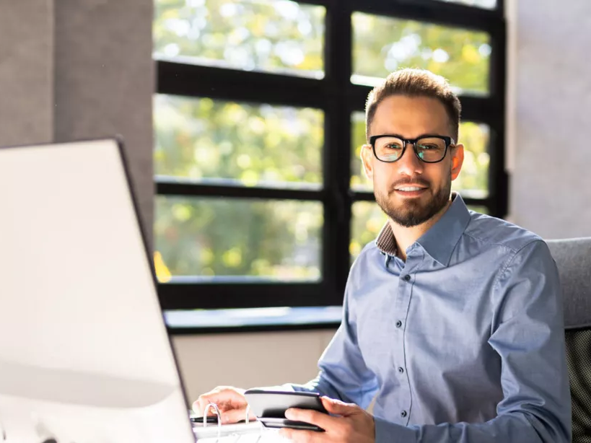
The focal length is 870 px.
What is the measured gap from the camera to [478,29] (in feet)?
13.7

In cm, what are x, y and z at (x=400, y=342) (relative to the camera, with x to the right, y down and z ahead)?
(19, 22, 158)

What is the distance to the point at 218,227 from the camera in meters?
3.51

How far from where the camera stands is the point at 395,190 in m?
1.55

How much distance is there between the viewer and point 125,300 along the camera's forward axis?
2.68ft

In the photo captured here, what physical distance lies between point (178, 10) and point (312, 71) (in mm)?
646

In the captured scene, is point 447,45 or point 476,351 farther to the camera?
point 447,45

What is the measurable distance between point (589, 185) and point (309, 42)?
1463 mm

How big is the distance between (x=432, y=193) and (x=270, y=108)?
2.14 meters

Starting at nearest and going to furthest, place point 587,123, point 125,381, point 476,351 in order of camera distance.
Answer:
1. point 125,381
2. point 476,351
3. point 587,123

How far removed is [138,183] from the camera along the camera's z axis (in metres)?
3.02

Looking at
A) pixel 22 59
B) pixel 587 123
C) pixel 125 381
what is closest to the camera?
pixel 125 381

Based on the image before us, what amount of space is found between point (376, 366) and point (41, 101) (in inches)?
66.4

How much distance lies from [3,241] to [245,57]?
2.76m

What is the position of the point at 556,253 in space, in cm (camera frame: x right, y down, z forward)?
(50, 6, 165)

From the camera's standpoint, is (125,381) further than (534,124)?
No

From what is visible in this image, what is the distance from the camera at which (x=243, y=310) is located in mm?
3554

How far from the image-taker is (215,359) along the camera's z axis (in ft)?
9.56

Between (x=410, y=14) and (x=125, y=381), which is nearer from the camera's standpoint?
(x=125, y=381)

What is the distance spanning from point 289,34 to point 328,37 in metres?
0.19

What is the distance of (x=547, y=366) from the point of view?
1.33m

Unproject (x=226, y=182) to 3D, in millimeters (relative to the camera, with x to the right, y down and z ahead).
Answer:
(-278, -158, 3503)

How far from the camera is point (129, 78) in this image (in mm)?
3089
